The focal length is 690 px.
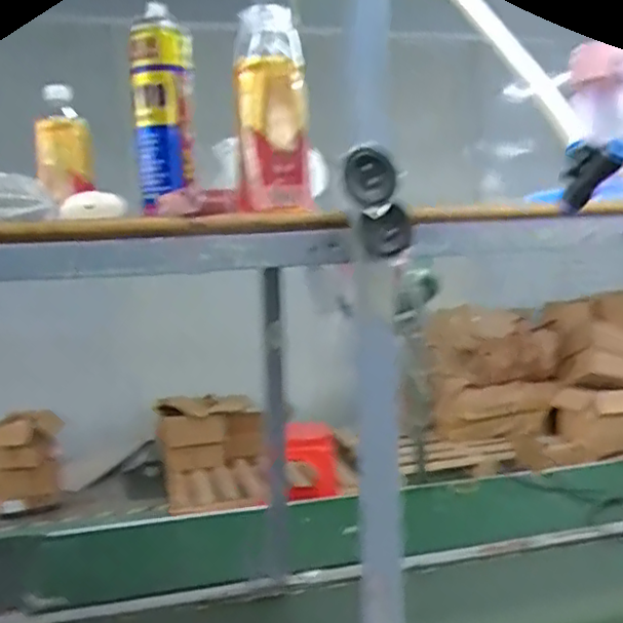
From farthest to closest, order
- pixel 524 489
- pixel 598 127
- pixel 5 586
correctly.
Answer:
pixel 524 489, pixel 5 586, pixel 598 127

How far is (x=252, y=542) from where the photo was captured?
148.3cm

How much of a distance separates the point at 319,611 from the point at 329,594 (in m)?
0.032

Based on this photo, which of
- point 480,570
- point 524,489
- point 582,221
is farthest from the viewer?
point 524,489

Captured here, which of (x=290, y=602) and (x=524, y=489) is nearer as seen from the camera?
(x=290, y=602)

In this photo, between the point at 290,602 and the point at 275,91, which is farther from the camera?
the point at 290,602

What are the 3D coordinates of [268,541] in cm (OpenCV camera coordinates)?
(-9.2, 48.9, 146.0)

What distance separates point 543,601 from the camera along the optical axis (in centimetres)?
119.3

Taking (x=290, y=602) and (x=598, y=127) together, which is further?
(x=290, y=602)

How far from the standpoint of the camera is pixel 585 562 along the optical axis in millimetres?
1243

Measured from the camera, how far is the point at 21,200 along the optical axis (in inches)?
27.05

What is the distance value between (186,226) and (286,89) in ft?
0.544

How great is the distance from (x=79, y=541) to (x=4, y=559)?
178 mm

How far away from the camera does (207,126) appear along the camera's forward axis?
80.8 centimetres

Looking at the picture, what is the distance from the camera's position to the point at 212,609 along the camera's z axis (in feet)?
3.728

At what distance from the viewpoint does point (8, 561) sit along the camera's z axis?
142.8cm

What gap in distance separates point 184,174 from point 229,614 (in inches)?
29.66

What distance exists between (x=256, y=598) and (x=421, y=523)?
0.835 meters

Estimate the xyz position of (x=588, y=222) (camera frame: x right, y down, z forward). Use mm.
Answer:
(291, -94, 733)

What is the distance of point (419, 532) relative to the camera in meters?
1.838

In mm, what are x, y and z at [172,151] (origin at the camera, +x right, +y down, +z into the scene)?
(-153, -176, 764)

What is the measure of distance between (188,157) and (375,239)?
26.9 centimetres

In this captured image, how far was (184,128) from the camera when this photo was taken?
2.514 ft
